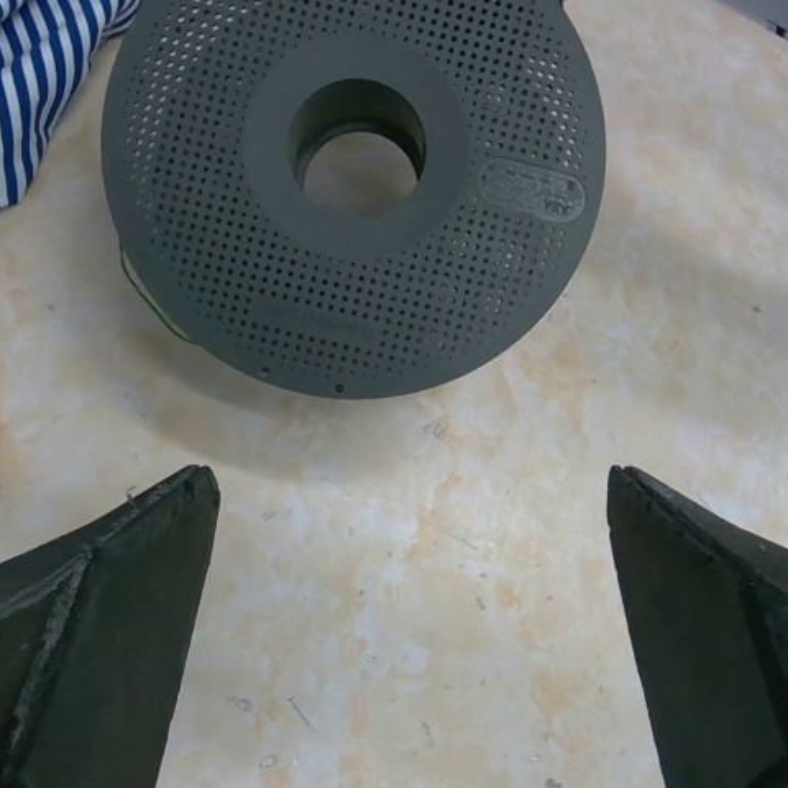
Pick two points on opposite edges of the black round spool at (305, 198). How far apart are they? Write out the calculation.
True size ~ 19.3 cm
Edge pixels: (109, 198), (600, 198)
Size in pixels = 600 - 109 = 491 px
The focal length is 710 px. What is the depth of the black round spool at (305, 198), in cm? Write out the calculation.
Distance = focal length * true size / size in pixels = 710 * 19.3 / 491 = 27.9 cm
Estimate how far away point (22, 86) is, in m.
0.322
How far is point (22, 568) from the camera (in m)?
0.092
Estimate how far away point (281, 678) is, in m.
0.300
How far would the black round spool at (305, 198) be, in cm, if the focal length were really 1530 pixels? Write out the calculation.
Distance = focal length * true size / size in pixels = 1530 * 19.3 / 491 = 60.1 cm
